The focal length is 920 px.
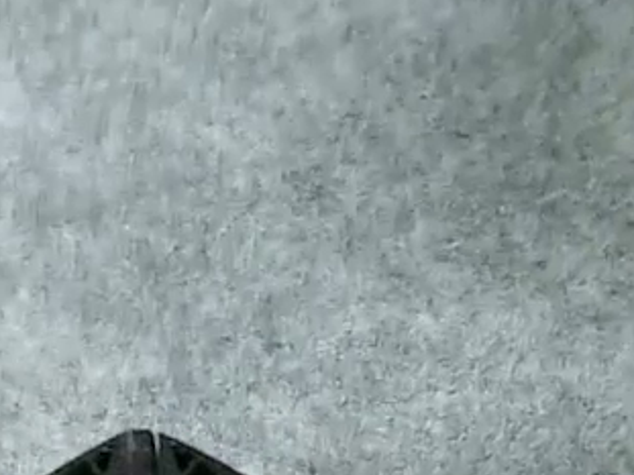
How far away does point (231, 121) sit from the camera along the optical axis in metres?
0.20

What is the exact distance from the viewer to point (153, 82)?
0.20m

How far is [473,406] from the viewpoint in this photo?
0.695ft

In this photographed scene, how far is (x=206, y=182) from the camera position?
0.20 metres

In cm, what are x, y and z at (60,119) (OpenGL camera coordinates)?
(-5.5, 2.5, -19.6)

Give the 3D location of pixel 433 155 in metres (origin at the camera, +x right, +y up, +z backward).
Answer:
(0.024, 0.017, -0.203)

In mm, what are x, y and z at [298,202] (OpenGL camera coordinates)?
(-4, 7, -202)

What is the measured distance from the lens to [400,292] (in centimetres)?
20.7

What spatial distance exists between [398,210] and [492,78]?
3.3 centimetres

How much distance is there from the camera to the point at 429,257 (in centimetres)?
20.6

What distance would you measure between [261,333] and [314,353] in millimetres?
13

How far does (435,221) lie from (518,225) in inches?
0.69

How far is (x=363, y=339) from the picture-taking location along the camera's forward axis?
0.682 ft

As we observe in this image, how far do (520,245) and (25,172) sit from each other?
10.8cm

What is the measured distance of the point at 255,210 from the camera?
202mm

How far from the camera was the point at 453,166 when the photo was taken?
0.20 m

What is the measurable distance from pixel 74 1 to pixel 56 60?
13mm

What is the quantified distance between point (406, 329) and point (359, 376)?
15mm
